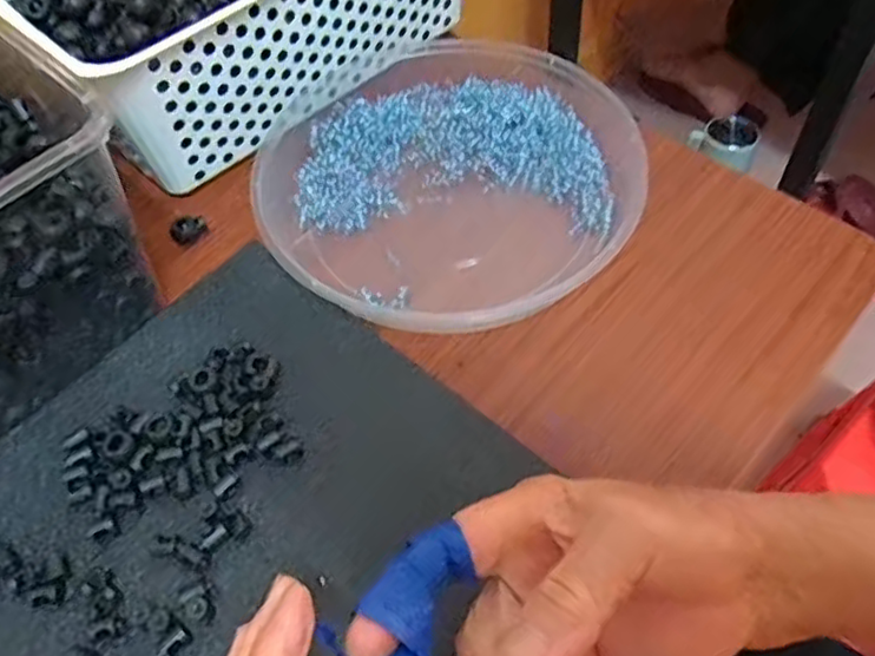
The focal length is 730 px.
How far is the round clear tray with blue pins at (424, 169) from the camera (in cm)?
46.3
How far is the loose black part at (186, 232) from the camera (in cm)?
46.5
